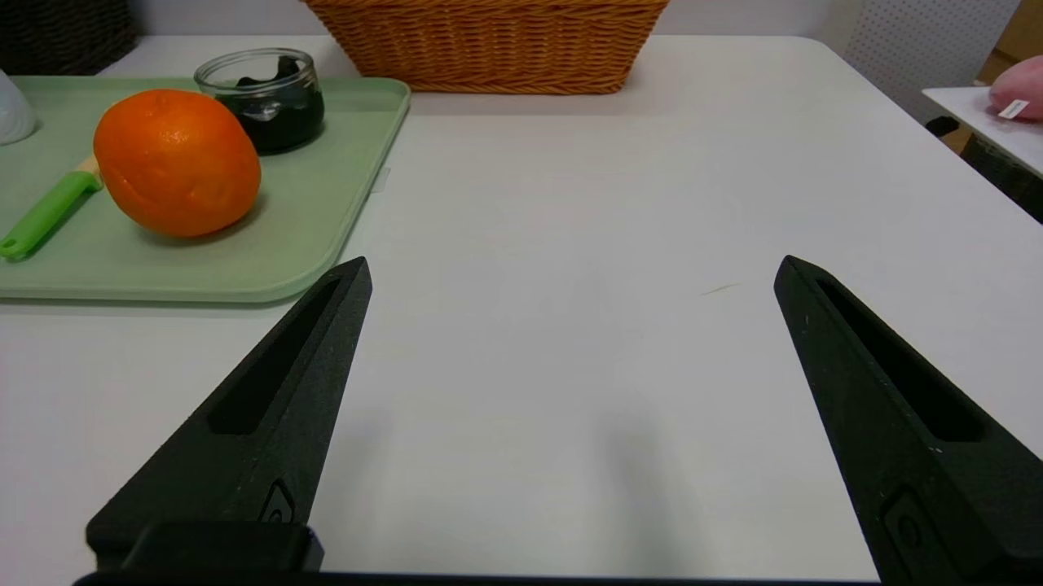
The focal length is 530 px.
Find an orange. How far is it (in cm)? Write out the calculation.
Pixel: (177, 163)
Endpoints: (146, 91), (209, 234)
Span in pixels = √((209 − 146)² + (234 − 91)²) = 156 px
Physical span ≈ 7.5 cm
Depth = focal length × physical span ÷ span in pixels = 530 × 7.5 ÷ 156 = 25.5 cm
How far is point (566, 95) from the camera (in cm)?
42.8
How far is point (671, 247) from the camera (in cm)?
28.7
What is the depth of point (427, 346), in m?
0.24
